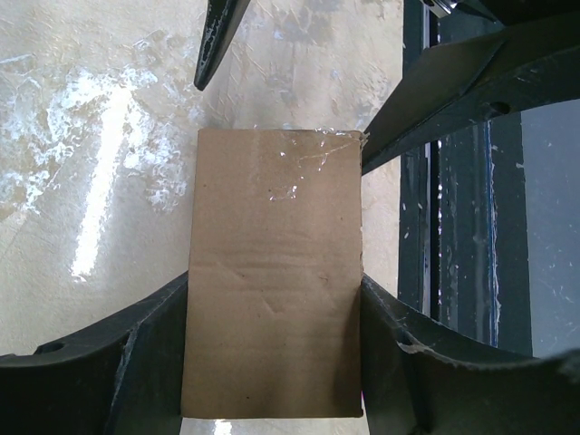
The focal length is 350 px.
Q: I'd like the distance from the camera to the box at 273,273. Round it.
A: Around 12 cm.
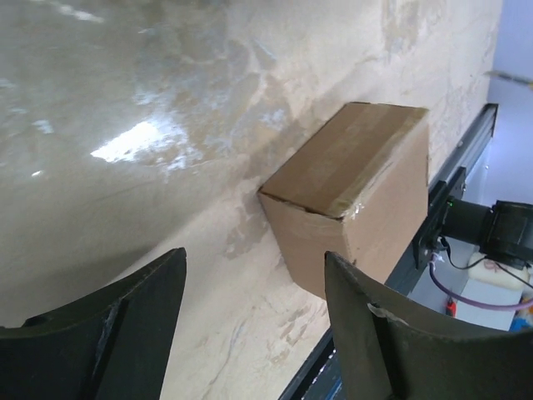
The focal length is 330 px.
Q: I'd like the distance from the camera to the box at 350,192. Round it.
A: Around 18 cm.
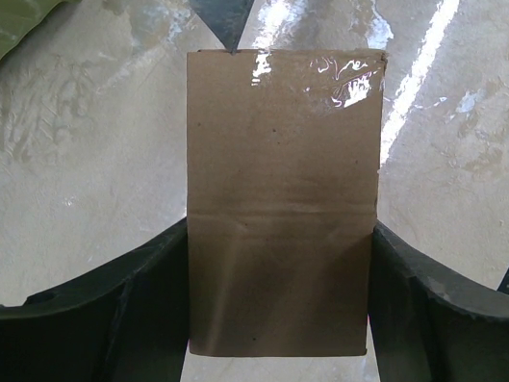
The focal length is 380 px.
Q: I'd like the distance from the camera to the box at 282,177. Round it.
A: Around 12 cm.
